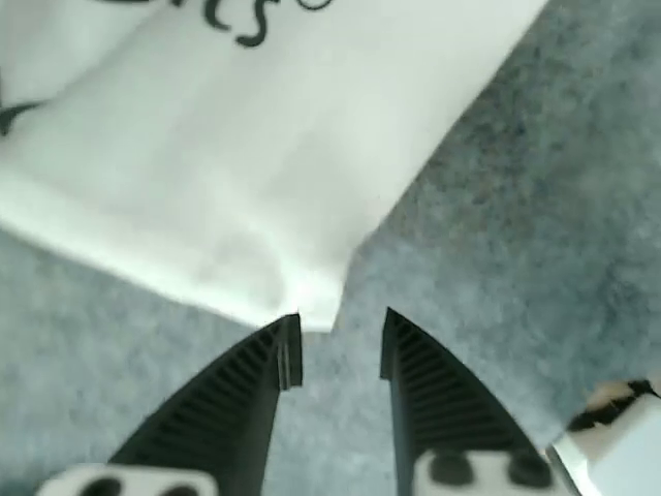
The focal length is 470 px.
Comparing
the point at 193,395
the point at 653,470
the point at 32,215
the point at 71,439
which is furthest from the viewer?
the point at 653,470

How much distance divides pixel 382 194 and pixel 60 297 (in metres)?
0.09

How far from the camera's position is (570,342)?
17.1 cm

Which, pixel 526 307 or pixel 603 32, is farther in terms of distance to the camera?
pixel 526 307

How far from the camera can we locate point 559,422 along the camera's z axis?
0.616ft

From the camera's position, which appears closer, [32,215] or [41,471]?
[32,215]

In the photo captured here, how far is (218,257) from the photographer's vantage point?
0.13 metres

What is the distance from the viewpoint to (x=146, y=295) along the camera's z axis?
134mm

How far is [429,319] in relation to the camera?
0.16 m

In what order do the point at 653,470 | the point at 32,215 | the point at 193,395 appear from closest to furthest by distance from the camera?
the point at 193,395 < the point at 32,215 < the point at 653,470

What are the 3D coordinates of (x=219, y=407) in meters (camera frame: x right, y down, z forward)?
(-0.022, 0.032, 0.093)

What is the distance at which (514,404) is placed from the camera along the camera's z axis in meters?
0.18

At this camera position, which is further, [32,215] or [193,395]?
[32,215]

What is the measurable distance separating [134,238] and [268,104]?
50 millimetres

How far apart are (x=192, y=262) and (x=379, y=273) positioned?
0.06m

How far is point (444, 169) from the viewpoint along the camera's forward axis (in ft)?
0.44

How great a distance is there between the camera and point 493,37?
119 mm

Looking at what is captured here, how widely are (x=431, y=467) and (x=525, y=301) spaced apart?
10.4cm

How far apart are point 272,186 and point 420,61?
5.0 centimetres

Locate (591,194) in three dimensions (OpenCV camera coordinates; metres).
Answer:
(0.083, -0.017, 0.147)

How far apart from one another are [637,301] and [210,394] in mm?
152

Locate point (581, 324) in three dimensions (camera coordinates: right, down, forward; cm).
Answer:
(9.1, 2.7, 16.9)

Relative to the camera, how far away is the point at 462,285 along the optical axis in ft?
0.51
